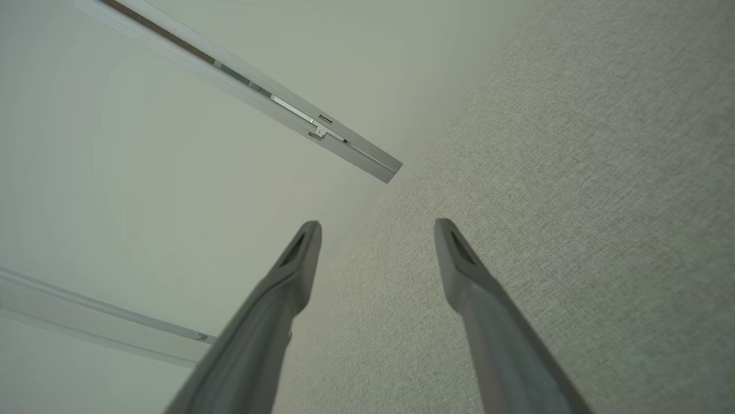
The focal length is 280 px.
[request] Between point (492,41) and point (183,294), what's the distance, in mm?
[reply] 1228
[request] Between point (420,380) and point (55,355), what's the distance, in mm?
[reply] 1286
[request] Between point (71,165) and point (168,338), what's the distance, in mm?
[reply] 719
